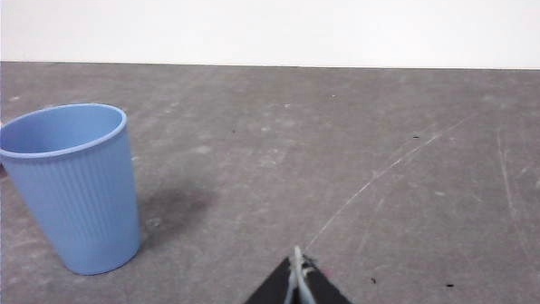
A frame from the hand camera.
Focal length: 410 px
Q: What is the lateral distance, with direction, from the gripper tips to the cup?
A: Left: 13.7 cm.
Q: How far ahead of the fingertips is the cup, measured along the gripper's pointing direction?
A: 12.3 cm.
